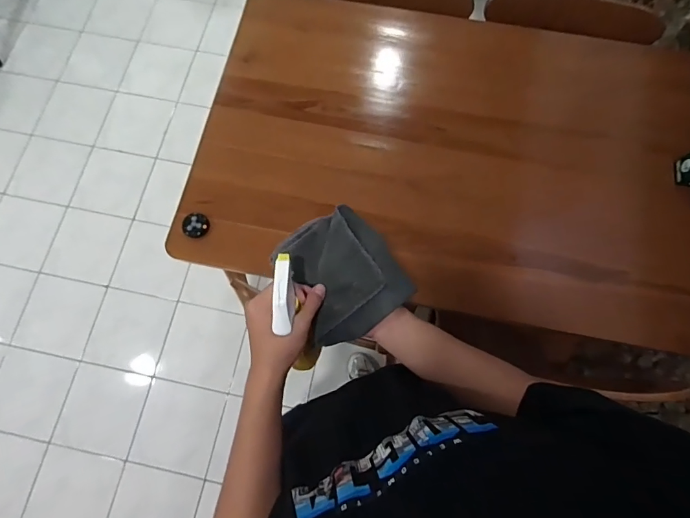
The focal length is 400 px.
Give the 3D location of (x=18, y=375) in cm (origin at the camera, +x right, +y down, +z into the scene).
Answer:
(-120.4, 43.1, 147.5)

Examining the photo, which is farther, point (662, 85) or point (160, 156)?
point (160, 156)

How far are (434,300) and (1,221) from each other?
1.82m

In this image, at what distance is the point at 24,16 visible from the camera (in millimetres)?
1905

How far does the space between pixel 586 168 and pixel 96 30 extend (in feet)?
7.05

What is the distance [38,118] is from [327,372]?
167.0cm

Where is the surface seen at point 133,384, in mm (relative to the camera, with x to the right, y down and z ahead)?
(-845, 502, 1594)

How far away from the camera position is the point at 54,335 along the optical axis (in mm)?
1502

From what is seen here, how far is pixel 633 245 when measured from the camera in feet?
3.13

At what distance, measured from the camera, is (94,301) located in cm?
155.8

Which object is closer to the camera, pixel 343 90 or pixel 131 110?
pixel 343 90

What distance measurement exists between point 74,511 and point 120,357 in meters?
0.53

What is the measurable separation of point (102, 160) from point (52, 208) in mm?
289

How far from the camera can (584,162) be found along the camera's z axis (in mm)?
993

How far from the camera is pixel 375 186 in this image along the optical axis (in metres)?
0.90

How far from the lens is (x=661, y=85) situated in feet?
3.40

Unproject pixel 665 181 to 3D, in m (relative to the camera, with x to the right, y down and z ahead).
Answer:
(0.719, -0.173, 0.896)

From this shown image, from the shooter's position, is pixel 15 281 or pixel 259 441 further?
pixel 15 281

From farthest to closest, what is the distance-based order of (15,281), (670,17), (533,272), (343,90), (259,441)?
(15,281) → (670,17) → (343,90) → (533,272) → (259,441)

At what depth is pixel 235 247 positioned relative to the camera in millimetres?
917

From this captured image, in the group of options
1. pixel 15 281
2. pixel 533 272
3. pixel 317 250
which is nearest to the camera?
pixel 317 250

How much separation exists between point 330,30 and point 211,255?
0.66 meters

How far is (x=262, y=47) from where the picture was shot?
967mm
